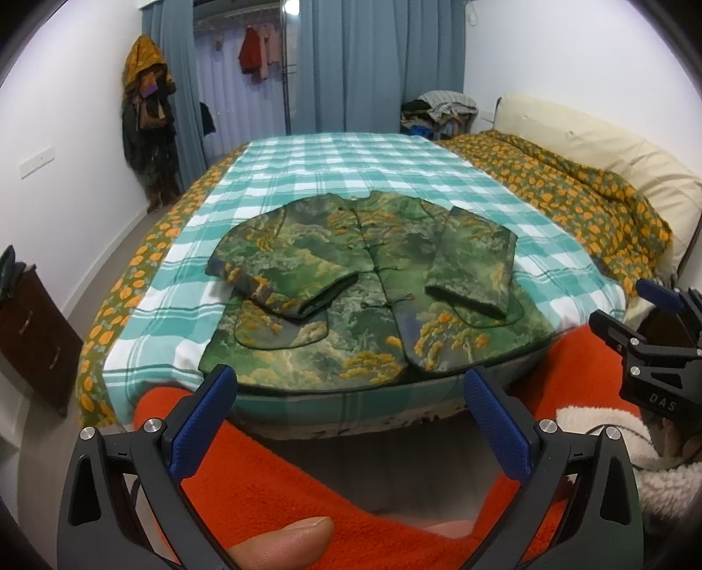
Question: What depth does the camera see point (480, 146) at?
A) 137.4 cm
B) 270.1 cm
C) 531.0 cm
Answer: A

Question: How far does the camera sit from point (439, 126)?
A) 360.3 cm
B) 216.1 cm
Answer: B

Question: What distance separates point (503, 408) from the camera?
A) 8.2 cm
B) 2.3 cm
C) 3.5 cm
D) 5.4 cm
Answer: A

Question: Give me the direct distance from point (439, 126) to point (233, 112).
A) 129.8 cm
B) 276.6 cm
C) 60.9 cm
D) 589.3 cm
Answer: B

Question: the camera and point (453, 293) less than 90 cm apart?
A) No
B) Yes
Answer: B

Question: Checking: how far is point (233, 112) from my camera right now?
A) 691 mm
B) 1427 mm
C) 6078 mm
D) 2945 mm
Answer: D

